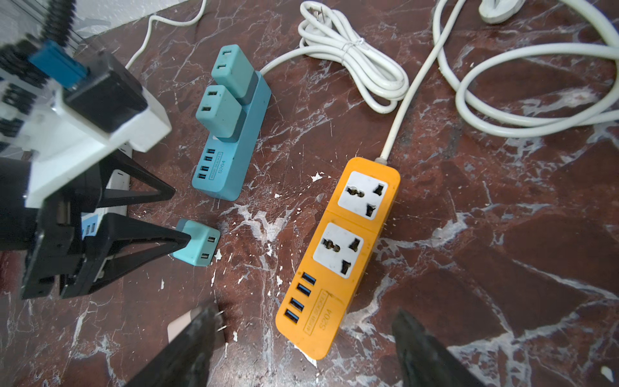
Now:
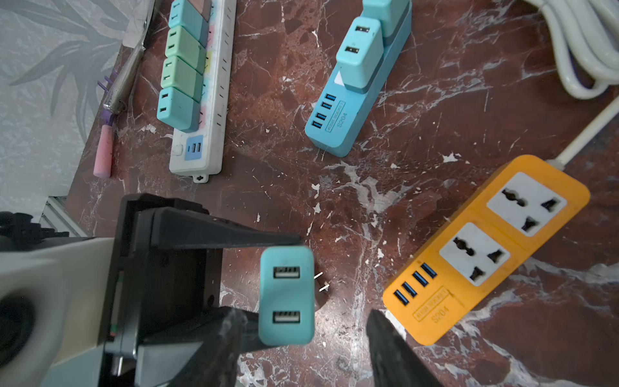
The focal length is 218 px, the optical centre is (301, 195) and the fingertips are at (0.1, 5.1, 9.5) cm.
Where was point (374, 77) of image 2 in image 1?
[240, 127]
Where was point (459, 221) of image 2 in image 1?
[322, 224]
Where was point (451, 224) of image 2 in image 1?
[317, 229]
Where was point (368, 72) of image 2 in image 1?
[229, 124]
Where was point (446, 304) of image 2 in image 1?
[328, 306]
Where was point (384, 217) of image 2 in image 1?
[276, 243]
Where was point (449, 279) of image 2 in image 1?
[325, 280]
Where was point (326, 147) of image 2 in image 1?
[215, 194]
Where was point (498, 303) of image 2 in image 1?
[381, 292]
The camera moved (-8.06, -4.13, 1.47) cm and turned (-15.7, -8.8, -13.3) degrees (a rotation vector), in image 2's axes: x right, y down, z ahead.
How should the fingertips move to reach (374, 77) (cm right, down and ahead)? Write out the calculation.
In image 1: (240, 127)
Lens distortion: small
Without the rotation = (240, 127) rotated by (15.7, 8.8, 13.3) degrees = (295, 46)
Parallax in x = 295 - 374 = -79 px
Pixels from centre = 295 - 301 = -6 px
Depth = (focal length * move right - pixels from centre * move ahead) / parallax = (218 * (-8.06) - (-6) * 1.47) / (-79) = (-1757.08 - (-8.82)) / (-79) = -1748.26 / (-79) = 22.1 cm
Right of the camera: about 7.4 cm
Down from the camera: about -11.1 cm
From the fingertips = (right, down, depth) - fingertips = (7.4, -11.1, 22.1) - (0.1, 5.1, 9.5) = (7.3, -16.2, 12.6) cm
If I closed now, would that point be between the fingertips? no
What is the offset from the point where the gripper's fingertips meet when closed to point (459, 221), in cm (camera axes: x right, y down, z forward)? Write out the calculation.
In image 1: (322, 224)
Lens distortion: small
Without the rotation = (322, 224) rotated by (15.7, 8.8, 13.3) degrees = (356, 172)
Parallax in x = 356 - 459 = -103 px
Pixels from centre = 356 - 301 = 55 px
Depth = (focal length * move right - pixels from centre * move ahead) / parallax = (218 * (-8.06) - 55 * 1.47) / (-103) = (-1757.08 - 80.85) / (-103) = -1837.93 / (-103) = 17.8 cm
Right of the camera = (x - centre x) * depth / focal length = (459 - 301) * 17.8 / 218 = 12.9 cm
Down from the camera = (y - centre y) * depth / focal length = (221 - 195) * 17.8 / 218 = 2.1 cm
From the fingertips = (right, down, depth) - fingertips = (12.9, 2.1, 17.8) - (0.1, 5.1, 9.5) = (12.8, -3.0, 8.3) cm
If I closed now, would that point be between the fingertips? no
